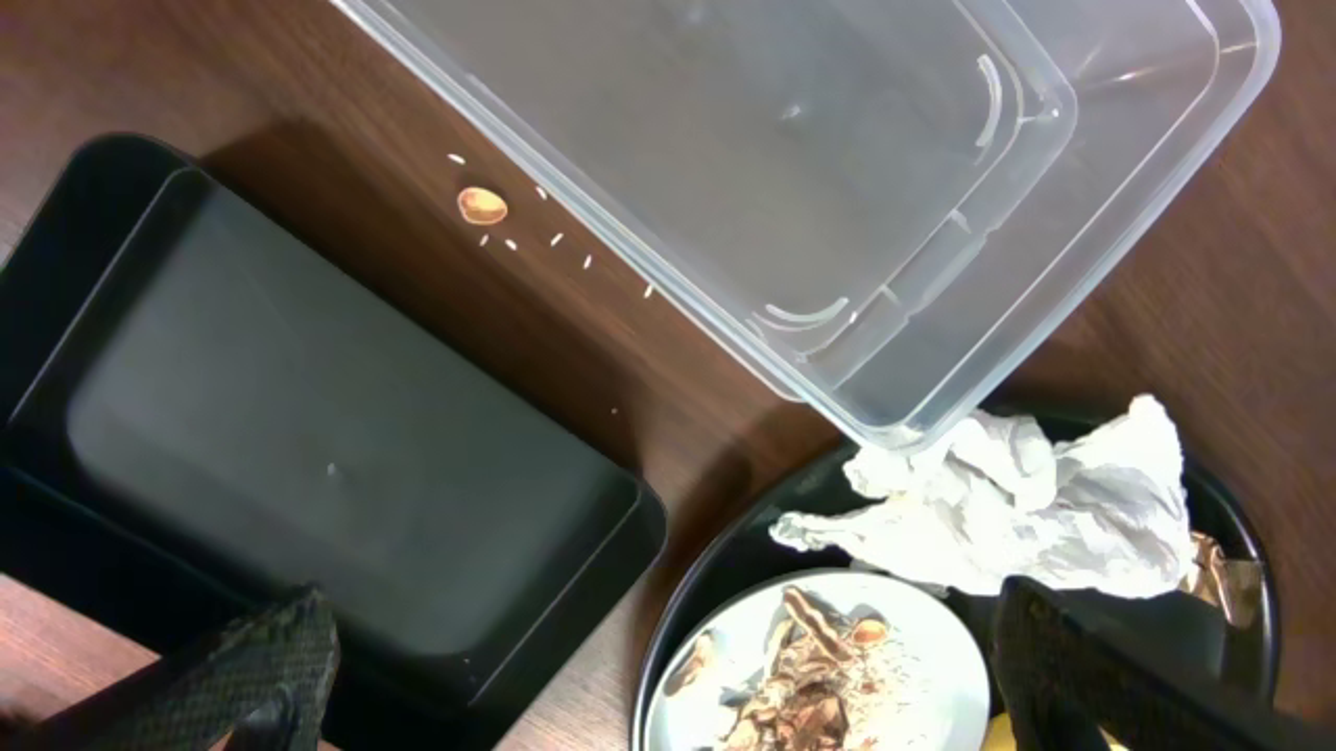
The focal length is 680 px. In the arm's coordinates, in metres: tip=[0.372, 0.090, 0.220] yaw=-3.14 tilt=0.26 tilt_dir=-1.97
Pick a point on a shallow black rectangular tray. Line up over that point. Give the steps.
Shallow black rectangular tray: pixel (155, 566)
Where the gripper would land: (618, 343)
Offset right in the picture ~ -0.219 m
Offset up in the picture ~ -0.105 m
Picture right, in the arm's axes = (cos(yaw), sin(yaw)) = (cos(-3.14), sin(-3.14)) = (-1.000, -0.002)
Picture up, in the arm's axes = (-sin(yaw), cos(yaw)) = (0.002, -1.000)
Move = offset right * picture right + offset up * picture up = -0.219 * (-1.000, -0.002) + (-0.105) * (0.002, -1.000) = (0.219, 0.105) m
New position = tip + move = (0.372, 0.090) + (0.219, 0.105) = (0.591, 0.195) m
Length of the move = sqrt(0.219**2 + 0.105**2) = 0.243 m
Lined up before moving (within 0.02 m)? 0.243 >= 0.02, so no
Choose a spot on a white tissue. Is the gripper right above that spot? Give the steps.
White tissue: pixel (1009, 503)
Where the gripper would land: (618, 343)
Offset right in the picture ~ 0.182 m
Offset up in the picture ~ -0.072 m
Picture right, in the arm's axes = (cos(yaw), sin(yaw)) = (cos(-3.14), sin(-3.14)) = (-1.000, -0.002)
Picture up, in the arm's axes = (-sin(yaw), cos(yaw)) = (0.002, -1.000)
Move = offset right * picture right + offset up * picture up = 0.182 * (-1.000, -0.002) + (-0.072) * (0.002, -1.000) = (-0.182, 0.072) m
New position = tip + move = (0.372, 0.090) + (-0.182, 0.072) = (0.190, 0.162) m
Length of the move = sqrt((-0.182)**2 + 0.072**2) = 0.196 m
Lined up (within 0.02 m)? 0.196 >= 0.02, so no
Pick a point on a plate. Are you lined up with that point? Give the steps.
Plate: pixel (944, 666)
Where the gripper would land: (618, 343)
Offset right in the picture ~ 0.173 m
Offset up in the picture ~ -0.174 m
Picture right, in the arm's axes = (cos(yaw), sin(yaw)) = (cos(-3.14), sin(-3.14)) = (-1.000, -0.002)
Picture up, in the arm's axes = (-sin(yaw), cos(yaw)) = (0.002, -1.000)
Move = offset right * picture right + offset up * picture up = 0.173 * (-1.000, -0.002) + (-0.174) * (0.002, -1.000) = (-0.173, 0.174) m
New position = tip + move = (0.372, 0.090) + (-0.173, 0.174) = (0.199, 0.264) m
Length of the move = sqrt((-0.173)**2 + 0.174**2) = 0.245 m
Lined up (within 0.02 m)? 0.245 >= 0.02, so no
